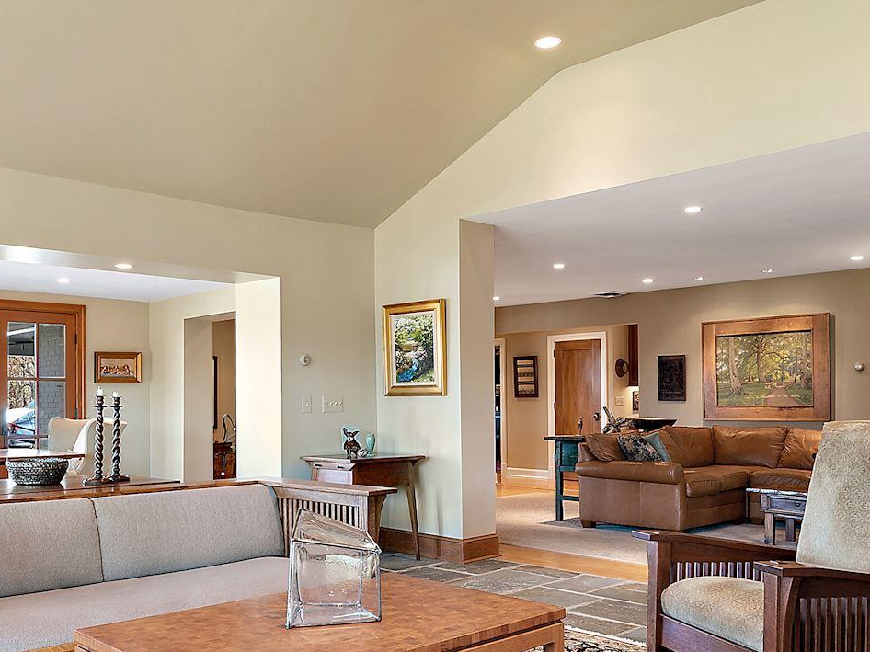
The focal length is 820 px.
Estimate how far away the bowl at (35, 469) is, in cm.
413.8
